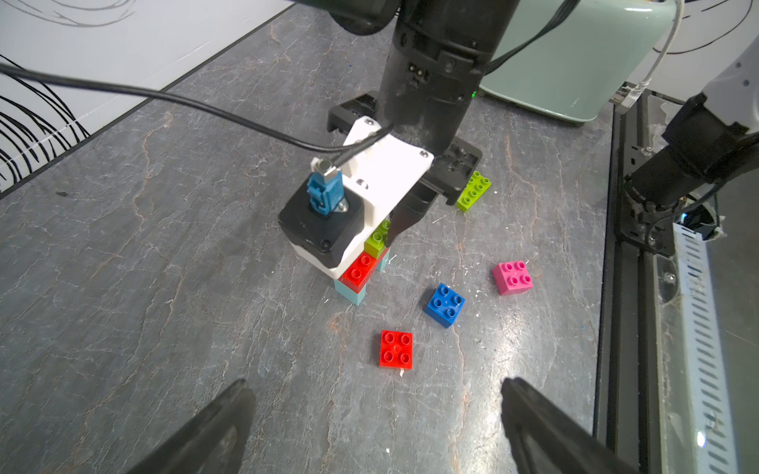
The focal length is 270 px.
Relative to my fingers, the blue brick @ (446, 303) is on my right.
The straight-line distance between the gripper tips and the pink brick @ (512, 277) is 259 millimeters.
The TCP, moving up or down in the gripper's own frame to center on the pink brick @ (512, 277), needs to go 86 millimeters down.
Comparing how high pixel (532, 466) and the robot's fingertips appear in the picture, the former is lower.
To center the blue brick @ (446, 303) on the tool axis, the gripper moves 76 millimeters to the right and 101 millimeters down.
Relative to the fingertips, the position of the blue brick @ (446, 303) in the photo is higher.
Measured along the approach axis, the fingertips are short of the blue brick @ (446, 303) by 164 millimeters.
